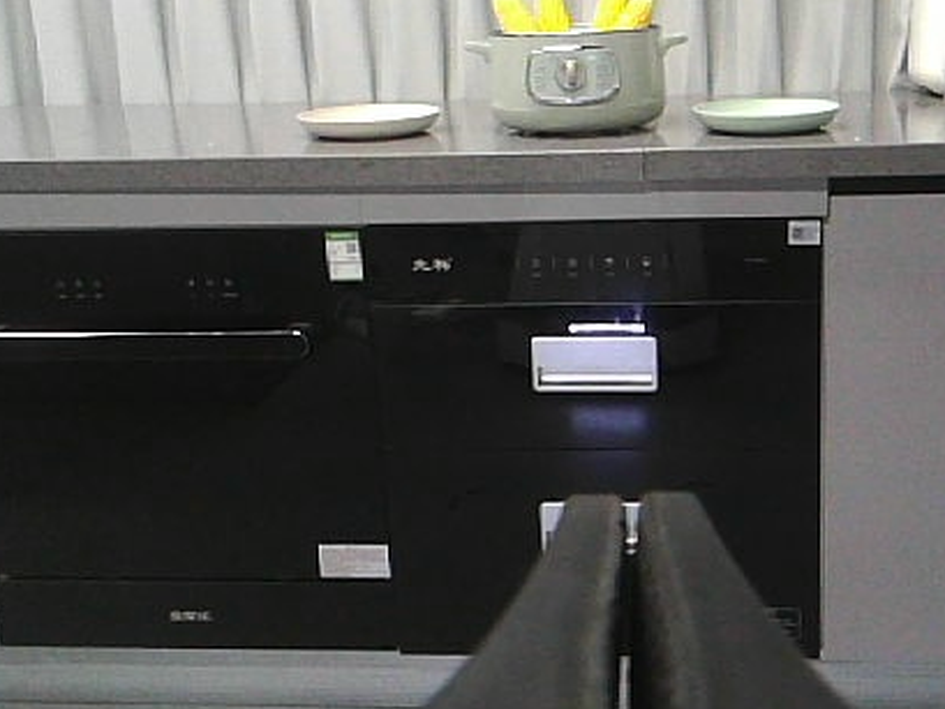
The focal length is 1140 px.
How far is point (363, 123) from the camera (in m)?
1.530
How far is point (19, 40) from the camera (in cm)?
212.6
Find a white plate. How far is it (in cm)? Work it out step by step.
Position in the image: (800, 109)
Opposite edges: (696, 115), (832, 115)
Size in pixels = 832 - 696 = 136 px
Physical size ≈ 17.7 cm
Depth = focal length * physical size / size in pixels = 1140 * 17.7 / 136 = 148.4 cm
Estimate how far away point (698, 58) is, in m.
1.994
